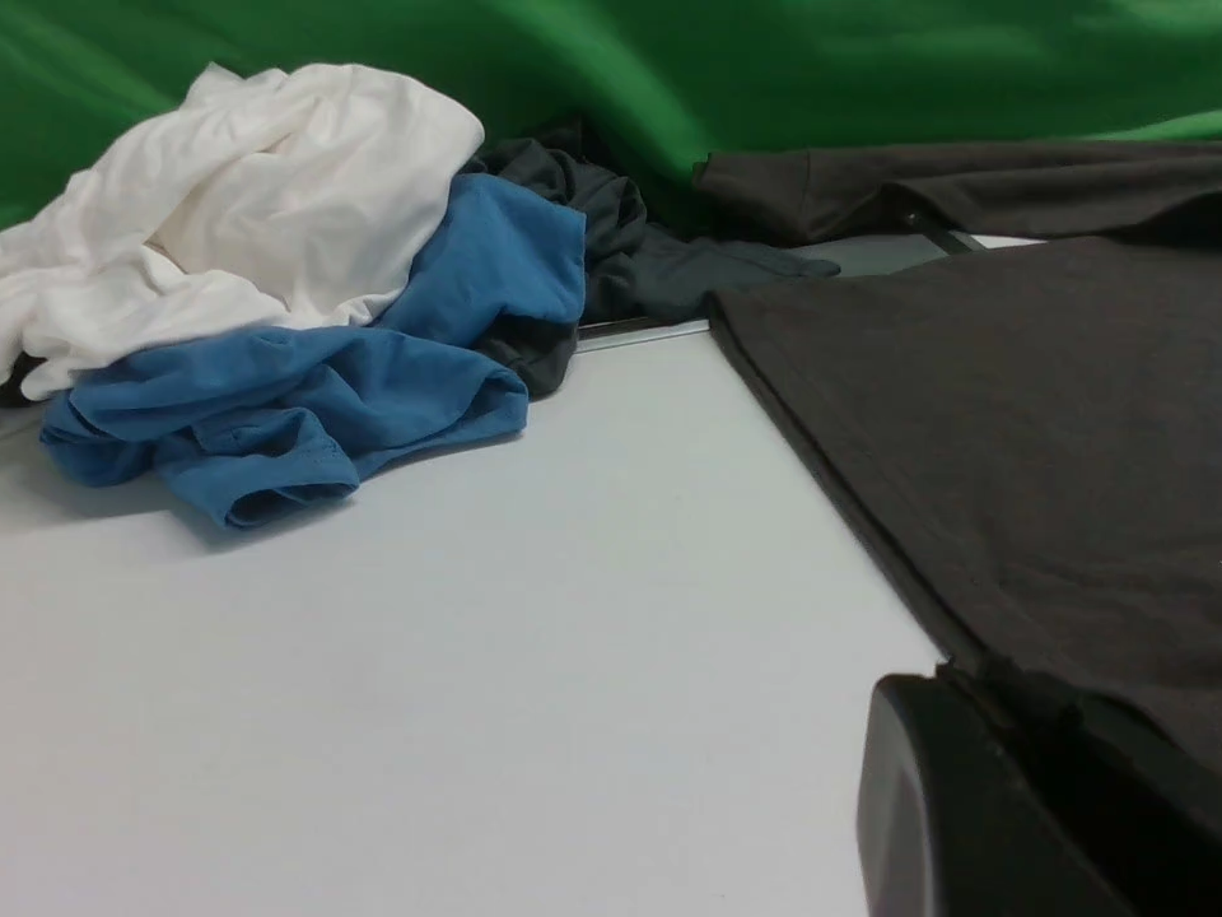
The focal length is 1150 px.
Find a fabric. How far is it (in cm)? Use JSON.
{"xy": [262, 412], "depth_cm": 47.1}
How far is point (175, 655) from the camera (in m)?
0.397
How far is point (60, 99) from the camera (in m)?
0.591
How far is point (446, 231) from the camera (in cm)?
54.6
